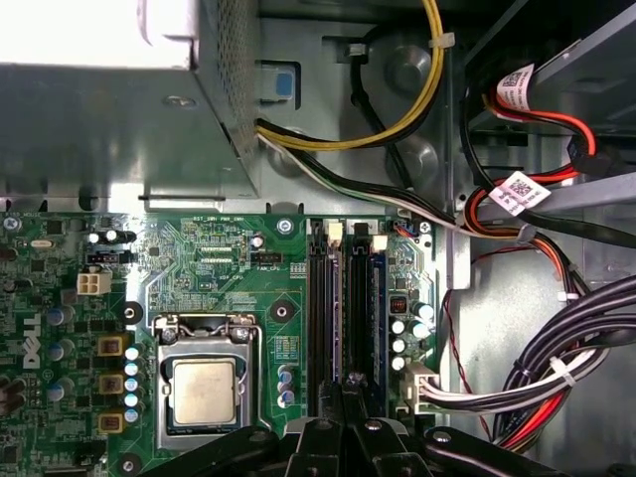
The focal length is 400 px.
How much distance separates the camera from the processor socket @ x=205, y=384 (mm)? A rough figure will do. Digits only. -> 190
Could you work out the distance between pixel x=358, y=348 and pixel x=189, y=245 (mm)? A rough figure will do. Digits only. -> 98
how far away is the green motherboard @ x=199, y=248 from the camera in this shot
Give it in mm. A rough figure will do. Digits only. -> 197
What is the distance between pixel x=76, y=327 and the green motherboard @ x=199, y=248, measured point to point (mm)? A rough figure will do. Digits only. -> 71
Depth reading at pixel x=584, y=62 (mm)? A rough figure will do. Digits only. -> 134
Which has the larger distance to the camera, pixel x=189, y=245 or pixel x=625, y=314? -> pixel x=189, y=245
